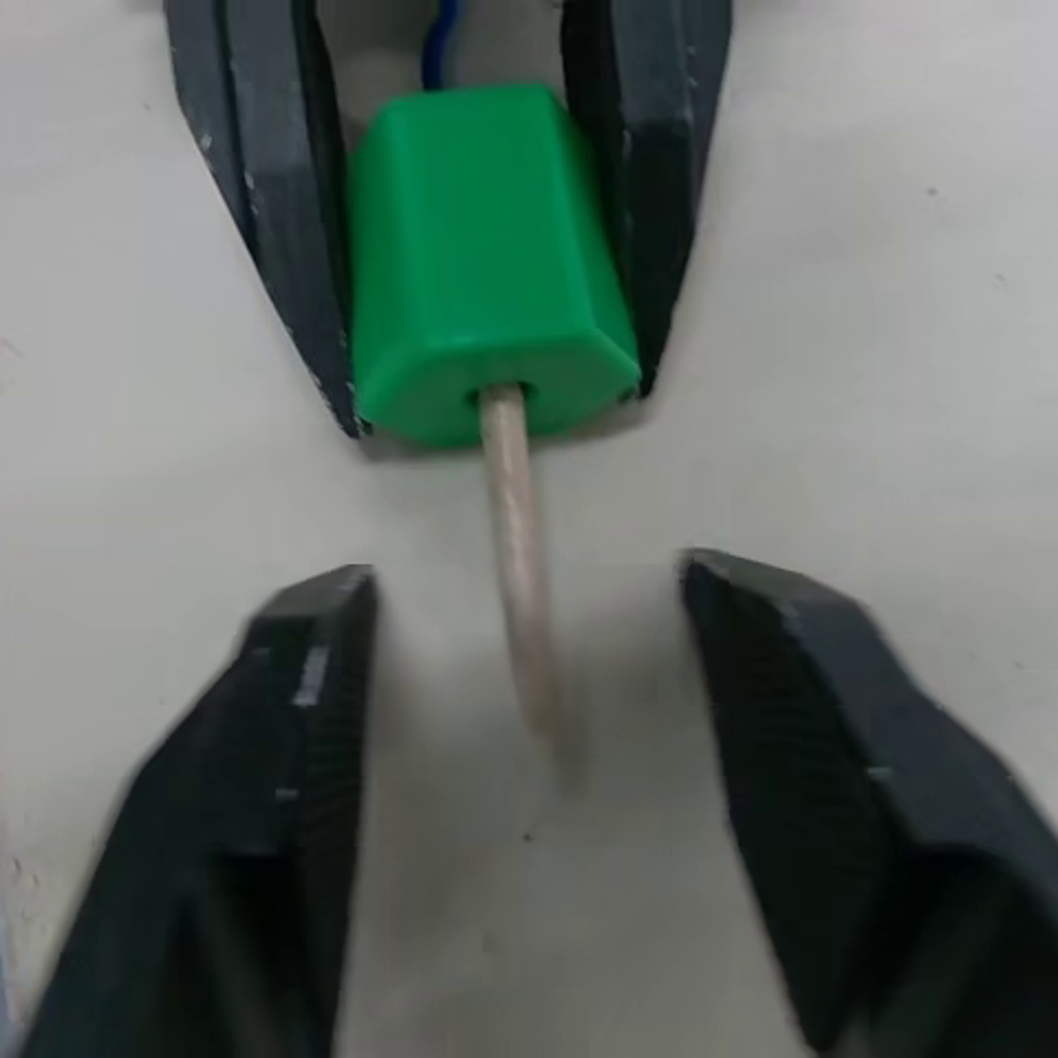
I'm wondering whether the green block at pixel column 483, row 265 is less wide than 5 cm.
yes
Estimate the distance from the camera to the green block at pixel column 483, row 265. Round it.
9 cm
